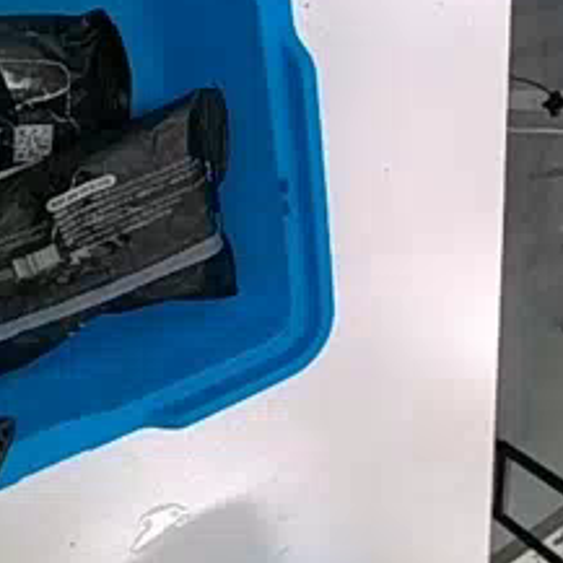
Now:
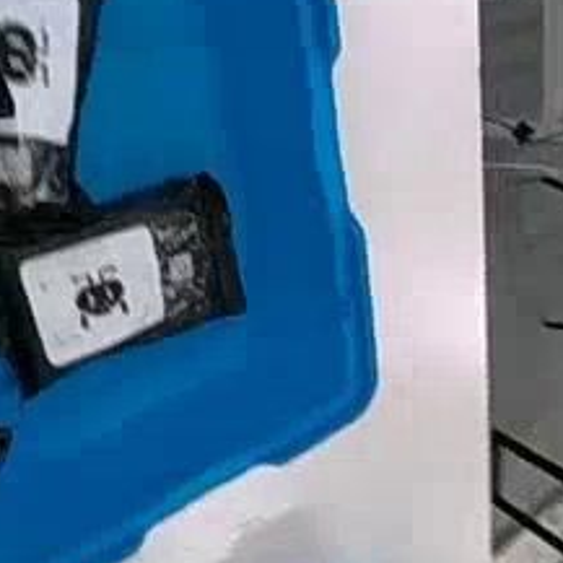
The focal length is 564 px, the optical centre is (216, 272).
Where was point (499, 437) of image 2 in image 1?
[506, 448]
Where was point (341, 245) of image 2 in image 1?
[283, 86]
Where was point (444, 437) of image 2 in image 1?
[440, 426]
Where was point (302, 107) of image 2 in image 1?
out of view
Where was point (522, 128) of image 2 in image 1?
[556, 99]
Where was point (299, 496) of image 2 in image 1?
[239, 486]
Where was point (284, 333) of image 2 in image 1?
hidden
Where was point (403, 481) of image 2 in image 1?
[383, 478]
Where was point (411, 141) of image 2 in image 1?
[415, 2]
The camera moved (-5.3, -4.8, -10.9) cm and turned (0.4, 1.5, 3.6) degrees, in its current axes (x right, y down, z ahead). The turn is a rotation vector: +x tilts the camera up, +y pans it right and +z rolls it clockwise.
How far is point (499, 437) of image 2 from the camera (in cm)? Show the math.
Same point in image 1: (506, 448)
Lens distortion: small
Without the rotation = (506, 448) rotated by (-0.4, -1.5, -3.6) degrees = (499, 432)
Disparity in y = 432 − 437 = -5 px, too small to triangulate
Depth by eye ≈ 198.2 cm
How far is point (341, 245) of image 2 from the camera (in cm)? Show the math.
Same point in image 1: (283, 86)
Lens distortion: small
Without the rotation = (283, 86) rotated by (-0.4, -1.5, -3.6) degrees = (256, 87)
Disparity in y = 87 − 245 = -158 px
Pixels from centre = 87 − 272 = -185 px
Depth = (focal length × move down − pixels from centre × move ahead) ÷ disparity = (564 × (-4.8) − (-185) × (-10.9)) ÷ (-158) = (-2707.2 − 2016.5) ÷ (-158) = -4723.7 ÷ (-158) = 29.9 cm
